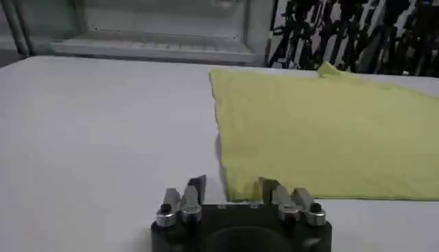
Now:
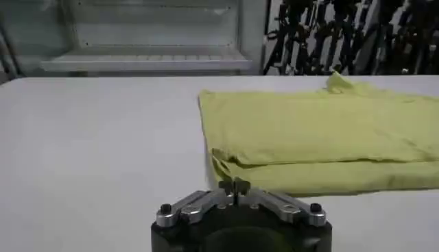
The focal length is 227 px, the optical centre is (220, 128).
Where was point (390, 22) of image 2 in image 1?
[395, 25]
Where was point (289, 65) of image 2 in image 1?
[292, 61]
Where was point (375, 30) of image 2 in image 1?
[379, 32]
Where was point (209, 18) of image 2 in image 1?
[217, 11]
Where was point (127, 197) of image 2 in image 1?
[141, 159]
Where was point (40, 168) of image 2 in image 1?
[63, 131]
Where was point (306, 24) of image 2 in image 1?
[312, 21]
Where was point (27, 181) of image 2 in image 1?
[54, 141]
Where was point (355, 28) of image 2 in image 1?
[360, 28]
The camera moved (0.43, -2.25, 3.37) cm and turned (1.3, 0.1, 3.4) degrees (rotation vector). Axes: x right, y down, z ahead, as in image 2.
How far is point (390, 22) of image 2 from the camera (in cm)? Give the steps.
Match in image 1: (395, 25)
Lens distortion: small
Without the rotation = (395, 25) rotated by (-1.3, -0.1, -3.4) degrees = (386, 21)
Parallax in x = 386 - 390 = -4 px, too small to triangulate
Estimated depth ~ 122.1 cm
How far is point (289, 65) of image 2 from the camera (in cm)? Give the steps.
Match in image 1: (292, 61)
Lens distortion: small
Without the rotation = (292, 61) rotated by (-1.3, -0.1, -3.4) degrees = (287, 62)
Parallax in y = 62 - 65 = -3 px, too small to triangulate
Estimated depth ~ 117.6 cm
